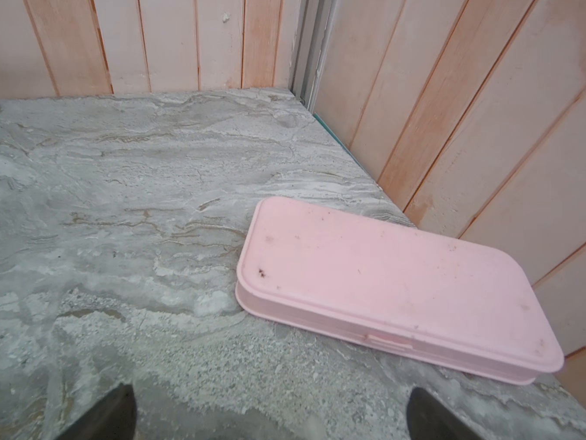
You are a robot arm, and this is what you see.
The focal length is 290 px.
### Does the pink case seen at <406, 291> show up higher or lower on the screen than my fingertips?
In the shot, the pink case seen at <406, 291> appears higher than the fingertips.

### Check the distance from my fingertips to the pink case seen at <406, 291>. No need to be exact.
My estimate: 0.13 m.

